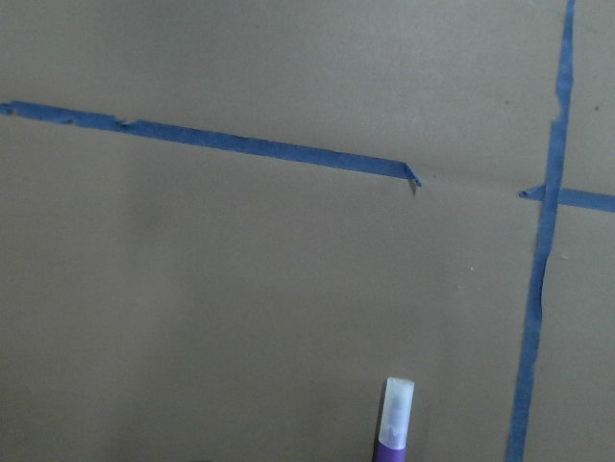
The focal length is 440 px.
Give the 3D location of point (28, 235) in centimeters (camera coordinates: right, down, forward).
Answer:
(-17.1, 0.4, 27.1)

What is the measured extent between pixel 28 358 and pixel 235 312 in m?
0.128

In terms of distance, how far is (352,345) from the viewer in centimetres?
26.6

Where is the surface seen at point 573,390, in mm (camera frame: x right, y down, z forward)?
(157, 95, 263)

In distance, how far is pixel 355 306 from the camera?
0.876 ft

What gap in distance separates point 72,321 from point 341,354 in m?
0.163

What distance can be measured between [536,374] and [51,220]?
307 millimetres

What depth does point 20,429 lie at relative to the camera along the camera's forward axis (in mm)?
263

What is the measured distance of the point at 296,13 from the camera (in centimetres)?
27.8

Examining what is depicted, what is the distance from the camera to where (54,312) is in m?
0.268

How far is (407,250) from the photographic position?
0.882 ft

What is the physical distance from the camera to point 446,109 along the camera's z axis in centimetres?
27.4

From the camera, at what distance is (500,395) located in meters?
0.263

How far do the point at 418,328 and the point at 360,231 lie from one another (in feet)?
0.221

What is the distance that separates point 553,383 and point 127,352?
0.834 feet

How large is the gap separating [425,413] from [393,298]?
6.9 centimetres

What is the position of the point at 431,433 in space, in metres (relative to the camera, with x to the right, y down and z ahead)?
(0.073, 0.120, 0.262)

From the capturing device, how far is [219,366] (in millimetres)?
265
